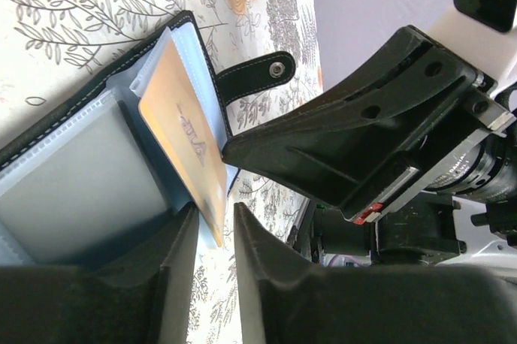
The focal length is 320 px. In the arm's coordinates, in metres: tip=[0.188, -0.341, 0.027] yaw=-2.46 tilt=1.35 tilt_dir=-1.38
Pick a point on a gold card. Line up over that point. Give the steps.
Gold card: pixel (171, 113)
Spot straight below the gripper: (175, 208)
Gap right in the image ≈ -0.027 m
Gap up in the image ≈ 0.038 m
Image right, in the arm's axes = (cos(yaw), sin(yaw)) = (cos(-2.46), sin(-2.46)) = (-0.777, -0.630)
Image up, in the arm's axes = (-sin(yaw), cos(yaw)) = (0.630, -0.777)
Move = gap right * image right + gap up * image up = -0.027 * (-0.777, -0.630) + 0.038 * (0.630, -0.777) = (0.045, -0.013) m
Target = tip + move = (0.188, -0.341) + (0.045, -0.013) = (0.233, -0.354) m
Length of the move = sqrt(0.045^2 + (-0.013)^2) = 0.047 m
Lined up before the move (within 0.02 m)? 0.047 >= 0.02, so no
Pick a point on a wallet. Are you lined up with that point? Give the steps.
Wallet: pixel (145, 199)
Spot straight below the gripper: (175, 208)
Gap right in the image ≈ -0.036 m
Gap up in the image ≈ 0.001 m
Image right, in the arm's axes = (cos(yaw), sin(yaw)) = (cos(-2.46), sin(-2.46)) = (-0.777, -0.630)
Image up, in the arm's axes = (-sin(yaw), cos(yaw)) = (0.630, -0.777)
Move = gap right * image right + gap up * image up = -0.036 * (-0.777, -0.630) + 0.001 * (0.630, -0.777) = (0.029, 0.022) m
Target = tip + move = (0.188, -0.341) + (0.029, 0.022) = (0.217, -0.319) m
Length of the move = sqrt(0.029^2 + 0.022^2) = 0.036 m
Lined up (within 0.02 m)? 0.036 >= 0.02, so no
